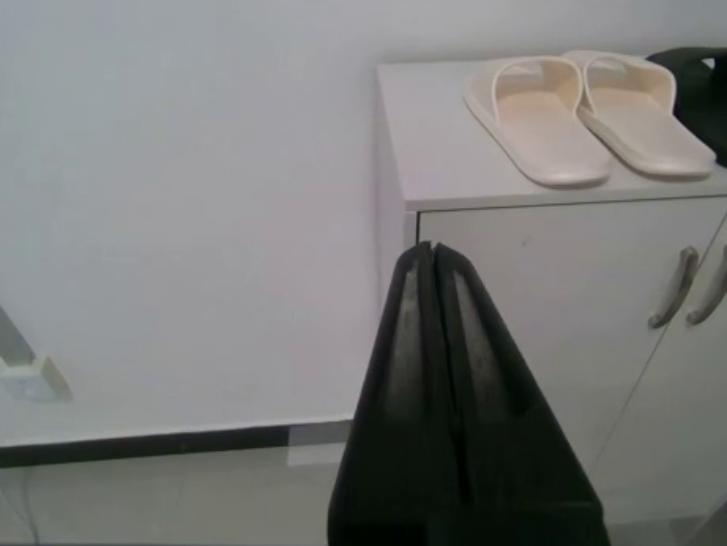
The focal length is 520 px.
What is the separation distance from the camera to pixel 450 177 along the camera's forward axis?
361 millimetres

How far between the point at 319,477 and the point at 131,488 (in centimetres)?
34.1

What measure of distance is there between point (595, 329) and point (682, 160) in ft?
0.543

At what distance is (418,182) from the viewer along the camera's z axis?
356 mm

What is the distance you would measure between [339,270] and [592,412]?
14.73 inches

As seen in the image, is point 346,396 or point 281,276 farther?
point 346,396

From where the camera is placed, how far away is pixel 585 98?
416 millimetres

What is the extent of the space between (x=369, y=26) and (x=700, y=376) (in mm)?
504

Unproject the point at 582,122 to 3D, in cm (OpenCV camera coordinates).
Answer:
(18.0, -12.4, 41.4)

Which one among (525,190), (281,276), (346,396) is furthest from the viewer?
(346,396)

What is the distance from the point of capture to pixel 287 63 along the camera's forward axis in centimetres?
55.4

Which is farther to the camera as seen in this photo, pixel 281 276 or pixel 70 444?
pixel 70 444

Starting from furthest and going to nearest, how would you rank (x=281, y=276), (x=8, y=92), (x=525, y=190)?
(x=281, y=276)
(x=8, y=92)
(x=525, y=190)

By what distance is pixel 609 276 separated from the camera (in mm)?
410

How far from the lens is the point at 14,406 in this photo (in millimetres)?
871

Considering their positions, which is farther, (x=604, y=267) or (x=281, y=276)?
(x=281, y=276)

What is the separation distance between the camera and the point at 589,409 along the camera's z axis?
542 mm

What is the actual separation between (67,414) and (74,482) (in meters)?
0.153

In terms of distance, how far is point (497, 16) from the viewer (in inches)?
21.44

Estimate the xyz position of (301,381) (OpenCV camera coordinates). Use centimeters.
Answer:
(-10.6, 18.6, 88.7)

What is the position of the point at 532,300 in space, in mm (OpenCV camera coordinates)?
(139, 23, 418)

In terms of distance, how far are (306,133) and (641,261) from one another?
385 mm

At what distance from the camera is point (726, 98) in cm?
43.1
